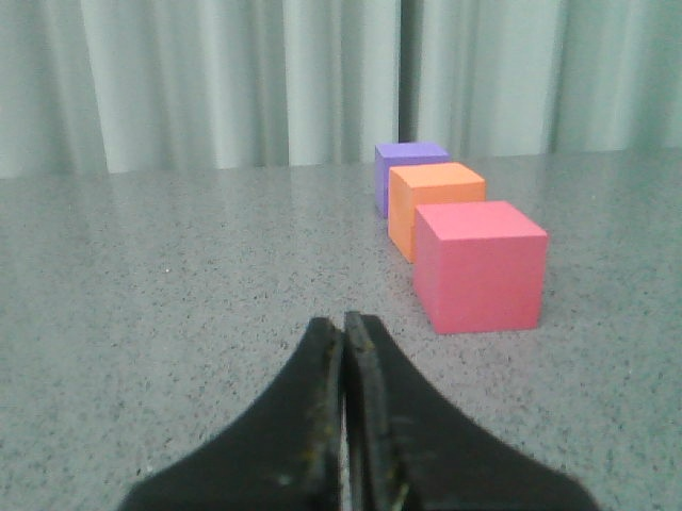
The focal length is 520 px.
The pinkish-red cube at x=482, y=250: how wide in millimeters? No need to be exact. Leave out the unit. 78
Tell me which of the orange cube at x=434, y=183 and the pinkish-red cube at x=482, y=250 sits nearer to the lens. pinkish-red cube
